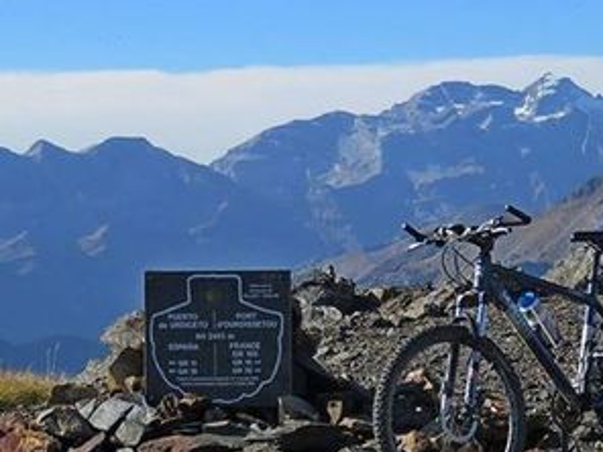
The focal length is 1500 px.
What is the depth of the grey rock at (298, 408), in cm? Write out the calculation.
Opposite edges: (278, 415), (319, 415)
Real size: about 23.8 cm
Apparent size = 319 - 278 = 41 px
Distance from the camera = focal length * real size / apparent size = 1500 * 23.8 / 41 = 870.7 cm
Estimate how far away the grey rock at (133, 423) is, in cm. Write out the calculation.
Opposite edges: (151, 407), (122, 445)
Real size: about 26.7 cm
Apparent size = sqrt((151 - 122)^2 + (445 - 407)^2) = 48 px
Distance from the camera = focal length * real size / apparent size = 1500 * 26.7 / 48 = 834.4 cm
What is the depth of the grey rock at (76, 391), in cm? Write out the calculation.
Opposite edges: (50, 393), (98, 393)
Real size: about 33.3 cm
Apparent size = 98 - 50 = 48 px
Distance from the camera = focal length * real size / apparent size = 1500 * 33.3 / 48 = 1040.6 cm
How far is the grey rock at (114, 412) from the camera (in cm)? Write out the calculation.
Opposite edges: (94, 428), (125, 400)
Real size: about 24.3 cm
Apparent size = sqrt((125 - 94)^2 + (428 - 400)^2) = 42 px
Distance from the camera = focal length * real size / apparent size = 1500 * 24.3 / 42 = 867.9 cm
